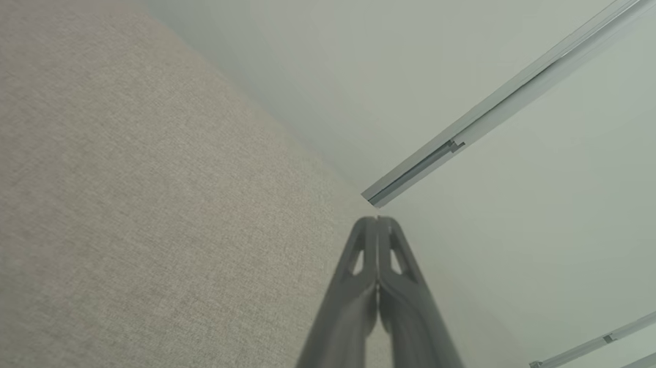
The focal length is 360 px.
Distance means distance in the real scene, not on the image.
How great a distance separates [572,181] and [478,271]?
1.182 ft

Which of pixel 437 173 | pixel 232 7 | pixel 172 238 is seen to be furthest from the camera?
pixel 437 173

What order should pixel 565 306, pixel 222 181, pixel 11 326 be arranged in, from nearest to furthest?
pixel 11 326 < pixel 222 181 < pixel 565 306

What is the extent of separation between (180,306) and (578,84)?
0.833m

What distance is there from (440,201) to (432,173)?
0.287 ft

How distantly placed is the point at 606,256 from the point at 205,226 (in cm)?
115.1

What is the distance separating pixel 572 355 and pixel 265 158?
1.353m

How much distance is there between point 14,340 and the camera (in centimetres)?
15.2

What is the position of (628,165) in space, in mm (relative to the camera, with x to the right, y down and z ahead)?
(746, -49, 782)

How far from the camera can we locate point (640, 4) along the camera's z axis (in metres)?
0.595

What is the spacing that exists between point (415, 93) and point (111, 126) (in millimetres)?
585

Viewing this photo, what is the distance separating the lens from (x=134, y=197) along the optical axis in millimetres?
234

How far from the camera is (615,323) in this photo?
3.567 feet

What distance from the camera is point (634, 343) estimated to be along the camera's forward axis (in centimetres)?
97.7

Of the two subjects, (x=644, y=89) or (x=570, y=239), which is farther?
(x=570, y=239)

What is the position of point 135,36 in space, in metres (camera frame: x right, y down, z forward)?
(-0.167, -0.130, 0.343)

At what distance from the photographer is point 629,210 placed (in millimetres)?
848

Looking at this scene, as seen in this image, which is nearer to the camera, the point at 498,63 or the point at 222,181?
the point at 222,181

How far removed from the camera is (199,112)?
341 millimetres

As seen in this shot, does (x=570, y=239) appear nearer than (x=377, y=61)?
No

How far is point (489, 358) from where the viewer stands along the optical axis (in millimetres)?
478

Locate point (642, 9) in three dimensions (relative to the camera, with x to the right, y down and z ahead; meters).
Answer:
(0.596, -0.339, 0.595)

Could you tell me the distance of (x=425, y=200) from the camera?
0.867 metres
